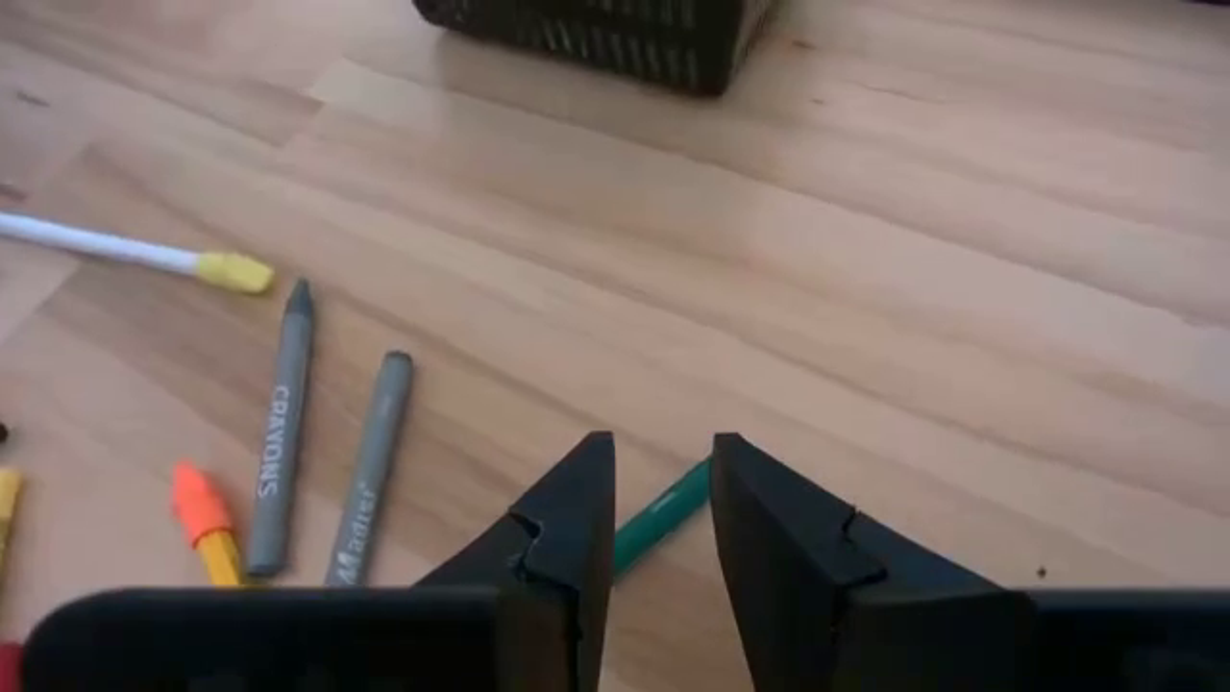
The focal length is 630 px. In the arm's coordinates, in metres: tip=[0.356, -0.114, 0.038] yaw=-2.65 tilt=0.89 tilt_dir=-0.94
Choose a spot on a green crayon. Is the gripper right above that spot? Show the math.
Green crayon: pixel (660, 514)
Spot straight below the gripper: (686, 518)
Offset right in the picture ≈ -0.006 m
Offset up in the picture ≈ 0.001 m
Picture right, in the arm's axes = (cos(yaw), sin(yaw)) = (cos(-2.65), sin(-2.65)) = (-0.882, -0.472)
Picture up, in the arm's axes = (-sin(yaw), cos(yaw)) = (0.472, -0.882)
Move = offset right × picture right + offset up × picture up = -0.006 × (-0.882, -0.472) + 0.001 × (0.472, -0.882) = (0.006, 0.002) m
Goal = tip + move = (0.356, -0.114) + (0.006, 0.002) = (0.362, -0.112) m
Length of the move = √(0.006² + 0.002²) = 0.006 m
Lined up (within 0.02 m)? 0.006 < 0.02, so yes
